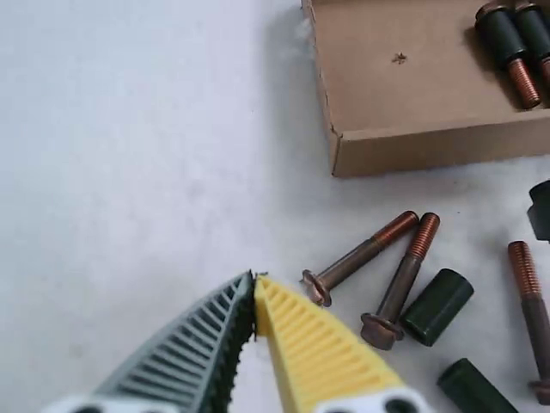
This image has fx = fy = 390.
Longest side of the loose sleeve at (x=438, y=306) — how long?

3.7 centimeters.

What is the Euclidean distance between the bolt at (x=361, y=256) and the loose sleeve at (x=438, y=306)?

4.2 centimeters.

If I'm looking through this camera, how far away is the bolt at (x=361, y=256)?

20.0 centimeters.

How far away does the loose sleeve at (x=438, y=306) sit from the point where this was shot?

18.0 centimeters.

